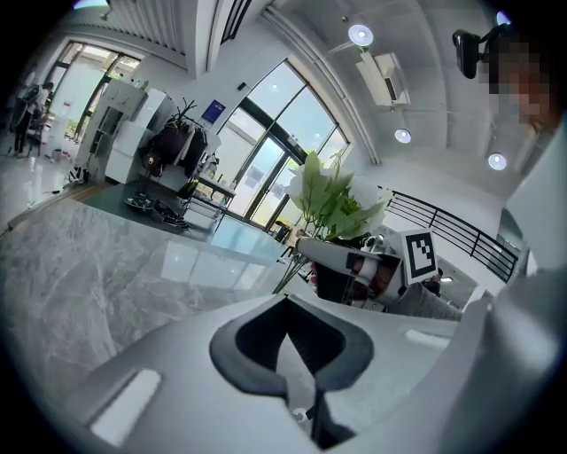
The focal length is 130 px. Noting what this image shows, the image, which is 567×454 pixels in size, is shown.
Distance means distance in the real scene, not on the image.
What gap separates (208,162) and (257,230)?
2.38 meters

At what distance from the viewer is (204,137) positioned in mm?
2013

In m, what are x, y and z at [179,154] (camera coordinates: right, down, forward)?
(-1.840, -1.293, 1.788)

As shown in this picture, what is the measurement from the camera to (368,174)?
4.72m

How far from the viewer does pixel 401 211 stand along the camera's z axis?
344.3cm

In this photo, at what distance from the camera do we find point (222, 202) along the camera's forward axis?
240.9 cm

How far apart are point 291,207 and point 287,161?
144.7 cm

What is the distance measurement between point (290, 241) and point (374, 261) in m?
3.98

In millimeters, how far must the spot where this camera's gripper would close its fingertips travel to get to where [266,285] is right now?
461

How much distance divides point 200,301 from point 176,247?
21.9cm

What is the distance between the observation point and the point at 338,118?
343.9cm

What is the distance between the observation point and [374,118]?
3.62 meters

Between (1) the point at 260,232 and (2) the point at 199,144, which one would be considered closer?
(2) the point at 199,144

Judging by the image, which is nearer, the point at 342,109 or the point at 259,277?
the point at 259,277

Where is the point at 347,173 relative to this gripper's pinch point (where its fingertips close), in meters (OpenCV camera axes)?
(0.064, -0.118, 0.030)

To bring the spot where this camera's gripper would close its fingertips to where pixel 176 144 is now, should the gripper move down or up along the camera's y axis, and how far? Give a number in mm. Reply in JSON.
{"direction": "up", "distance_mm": 1351}

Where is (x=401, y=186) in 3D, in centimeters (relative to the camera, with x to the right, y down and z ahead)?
(402.5, -147.2, 366.2)

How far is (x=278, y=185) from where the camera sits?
380.3 centimetres

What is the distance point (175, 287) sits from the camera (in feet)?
0.86

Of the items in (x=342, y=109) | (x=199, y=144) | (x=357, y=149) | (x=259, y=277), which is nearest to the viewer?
(x=259, y=277)

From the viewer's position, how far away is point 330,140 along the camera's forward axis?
3.90 metres

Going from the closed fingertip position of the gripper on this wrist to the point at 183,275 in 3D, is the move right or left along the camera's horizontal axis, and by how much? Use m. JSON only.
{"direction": "left", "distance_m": 0.293}

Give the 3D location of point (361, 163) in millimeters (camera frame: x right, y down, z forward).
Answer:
(3079, -2644, 4655)

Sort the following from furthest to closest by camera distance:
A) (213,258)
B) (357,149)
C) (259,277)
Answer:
1. (357,149)
2. (259,277)
3. (213,258)

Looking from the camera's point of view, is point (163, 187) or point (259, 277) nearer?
point (259, 277)

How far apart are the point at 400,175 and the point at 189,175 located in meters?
6.31

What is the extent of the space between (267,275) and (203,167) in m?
2.59
